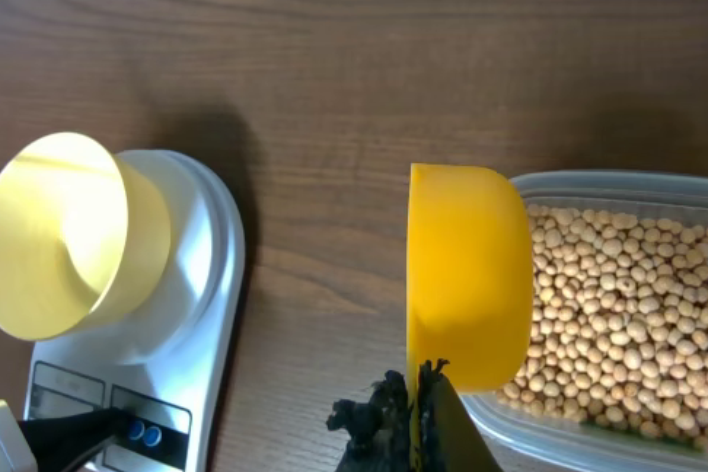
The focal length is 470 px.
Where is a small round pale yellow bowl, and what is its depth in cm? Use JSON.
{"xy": [61, 236], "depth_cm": 31.6}
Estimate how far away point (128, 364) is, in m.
0.309
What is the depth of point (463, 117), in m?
0.291
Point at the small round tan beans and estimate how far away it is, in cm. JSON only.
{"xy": [681, 322], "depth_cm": 19.3}
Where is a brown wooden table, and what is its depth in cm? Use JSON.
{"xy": [373, 60], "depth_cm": 31.6}
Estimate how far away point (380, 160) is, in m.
0.303
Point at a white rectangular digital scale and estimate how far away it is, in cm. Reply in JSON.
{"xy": [198, 329], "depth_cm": 29.7}
